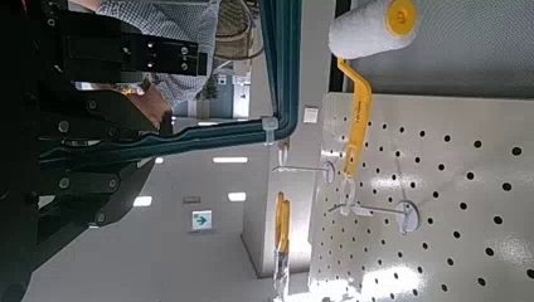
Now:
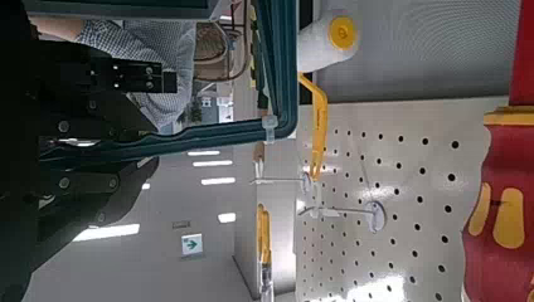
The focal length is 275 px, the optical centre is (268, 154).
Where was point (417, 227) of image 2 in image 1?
[456, 234]
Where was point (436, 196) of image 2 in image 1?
[484, 205]
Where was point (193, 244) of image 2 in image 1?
[202, 220]
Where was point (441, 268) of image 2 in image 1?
[481, 281]
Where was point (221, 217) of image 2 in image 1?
[231, 195]
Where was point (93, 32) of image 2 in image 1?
[116, 1]
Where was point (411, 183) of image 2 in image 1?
[454, 187]
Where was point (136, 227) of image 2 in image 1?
[149, 199]
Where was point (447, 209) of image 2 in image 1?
[497, 220]
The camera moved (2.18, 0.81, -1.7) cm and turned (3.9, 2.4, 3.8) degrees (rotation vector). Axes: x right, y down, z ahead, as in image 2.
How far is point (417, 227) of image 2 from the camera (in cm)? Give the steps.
In image 1: (456, 234)
Lens distortion: small
With the camera's turn undone = (456, 234) rotated by (-3.9, -2.4, -3.8) degrees = (449, 240)
Shift in x = 449 - 417 = 32 px
Pixels from centre = 449 - 268 = 181 px
Depth = (focal length * move right - pixels from centre * move ahead) / shift = (275 * 2.18 - 181 * (-1.7)) / 32 = (599.5 - (-307.7)) / 32 = 907.2 / 32 = 28.4 cm
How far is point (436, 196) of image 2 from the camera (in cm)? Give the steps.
In image 1: (484, 205)
Lens distortion: small
With the camera's turn undone = (484, 205) rotated by (-3.9, -2.4, -3.8) degrees = (472, 209)
Shift in x = 472 - 436 = 36 px
Pixels from centre = 472 - 268 = 204 px
Depth = (focal length * move right - pixels from centre * move ahead) / shift = (275 * 2.18 - 204 * (-1.7)) / 36 = (599.5 - (-346.8)) / 36 = 946.3 / 36 = 26.3 cm
